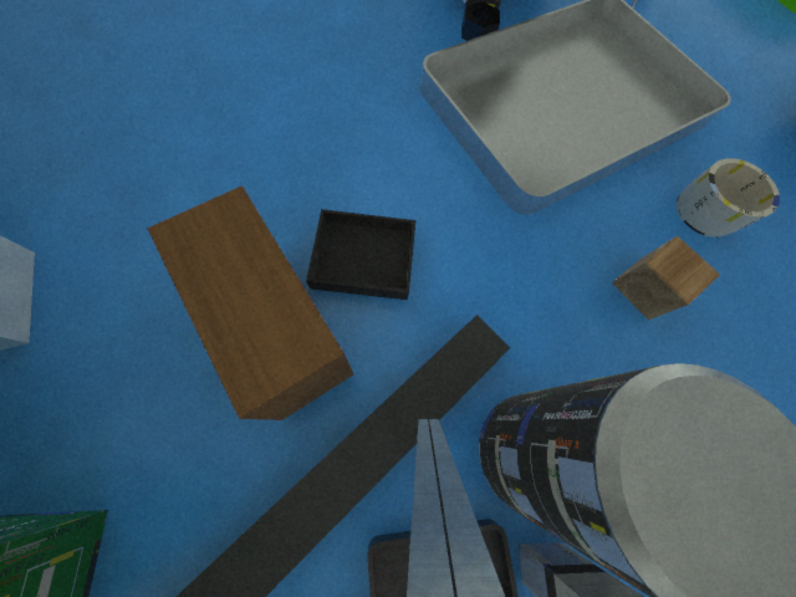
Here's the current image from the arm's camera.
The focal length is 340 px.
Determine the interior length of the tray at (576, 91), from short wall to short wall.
217 millimetres
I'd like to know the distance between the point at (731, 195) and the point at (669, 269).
126 millimetres
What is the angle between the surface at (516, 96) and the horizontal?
0°
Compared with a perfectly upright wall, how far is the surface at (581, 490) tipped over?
0°
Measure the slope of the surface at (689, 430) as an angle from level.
0°
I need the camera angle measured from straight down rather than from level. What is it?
20°
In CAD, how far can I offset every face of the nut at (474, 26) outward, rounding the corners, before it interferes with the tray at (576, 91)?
14 millimetres
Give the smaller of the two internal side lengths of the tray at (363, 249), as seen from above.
50 millimetres
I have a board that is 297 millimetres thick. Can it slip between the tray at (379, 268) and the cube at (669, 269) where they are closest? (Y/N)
N
